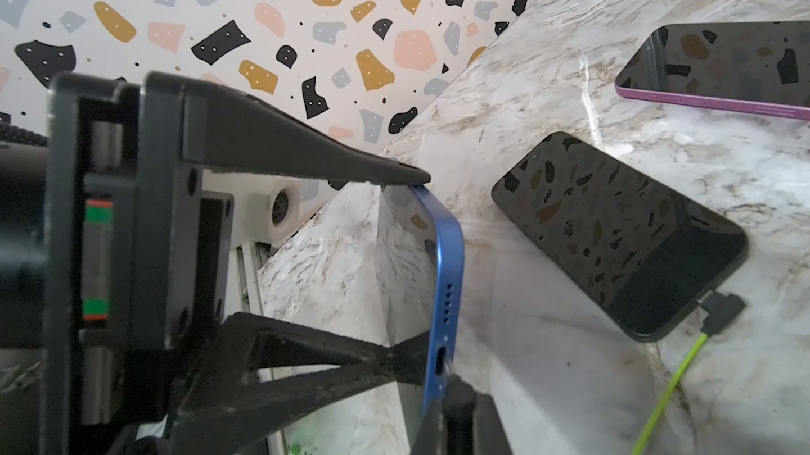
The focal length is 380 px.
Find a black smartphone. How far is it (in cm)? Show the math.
Location: (635, 241)
Edges: (567, 274), (658, 182)
Apparent size = sqrt((658 - 567)^2 + (274 - 182)^2) = 129 px
Actual size: about 7.0 cm
Depth = focal length * actual size / apparent size = 380 * 7.0 / 129 = 20.6 cm
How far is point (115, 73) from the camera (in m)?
0.37
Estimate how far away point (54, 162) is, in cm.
8.9
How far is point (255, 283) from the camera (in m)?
0.39
